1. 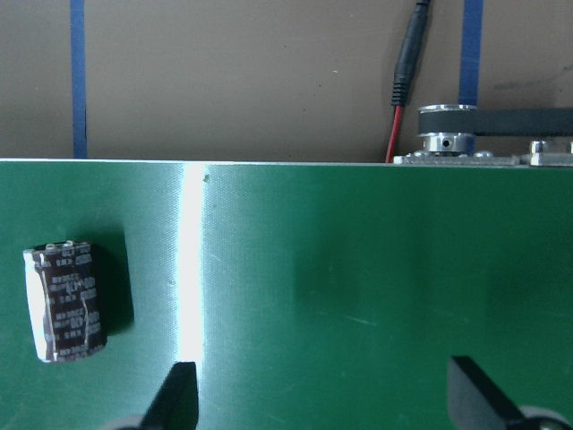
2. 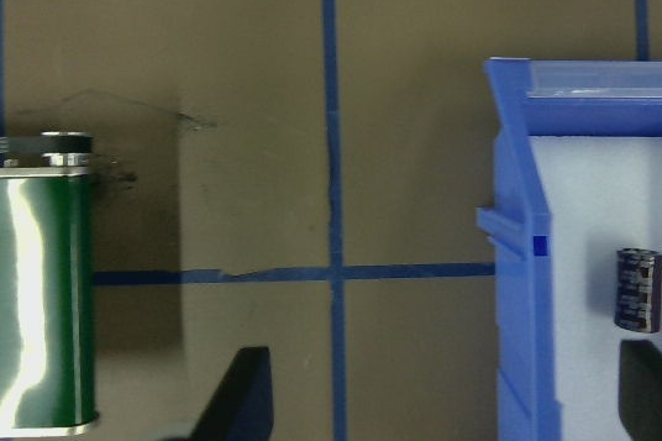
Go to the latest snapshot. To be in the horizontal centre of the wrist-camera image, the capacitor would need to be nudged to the left.
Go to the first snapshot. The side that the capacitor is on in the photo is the left.
